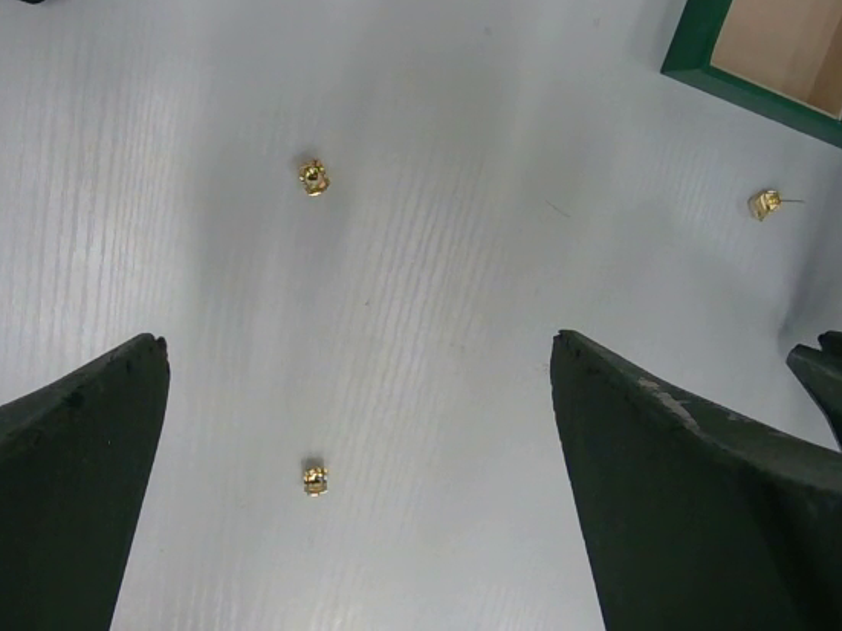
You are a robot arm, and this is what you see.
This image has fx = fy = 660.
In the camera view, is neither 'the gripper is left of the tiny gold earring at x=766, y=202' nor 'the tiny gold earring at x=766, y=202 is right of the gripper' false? Yes.
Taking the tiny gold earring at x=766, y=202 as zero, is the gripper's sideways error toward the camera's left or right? Left.
